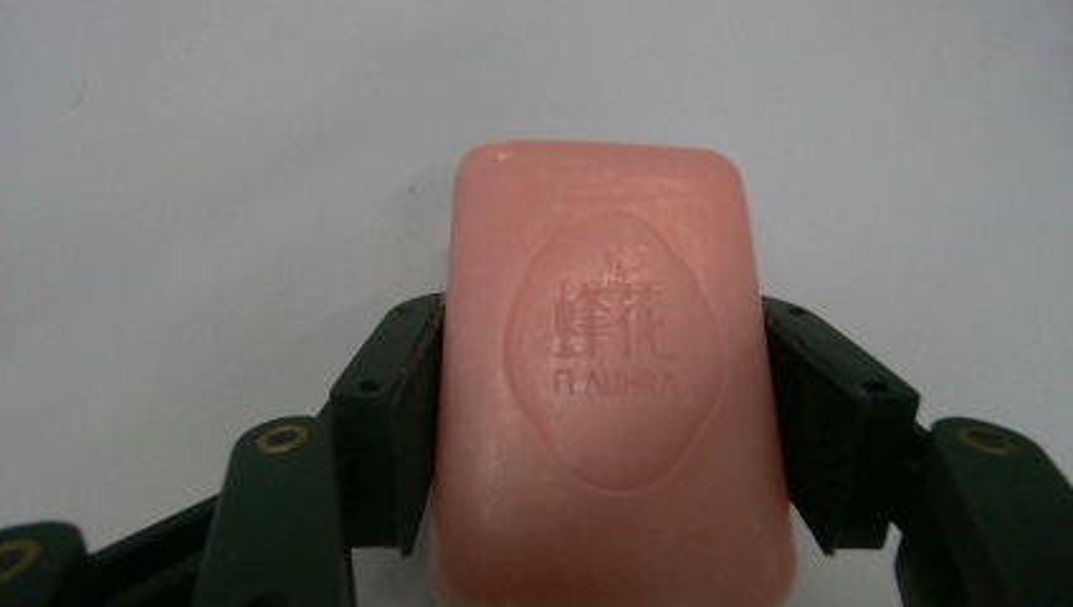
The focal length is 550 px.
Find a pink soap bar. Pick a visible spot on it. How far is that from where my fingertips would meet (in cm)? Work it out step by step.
Where the fingertips would meet: pixel (583, 340), depth ≈ 11.4 cm
Pink soap bar: pixel (608, 489), depth ≈ 6.8 cm
Ahead = object depth − fingertip depth = 6.8 − 11.4 = -4.6 cm
Right of the fingertips ≈ -0.1 cm
Down from the fingertips ≈ 1.6 cm
Total distance = √(ahead² + right² + down²) = √((-4.6)² + (-0.1)² + 1.6²) = 4.9 cm
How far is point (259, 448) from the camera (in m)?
0.06
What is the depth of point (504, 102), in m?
0.13
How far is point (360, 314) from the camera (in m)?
0.11
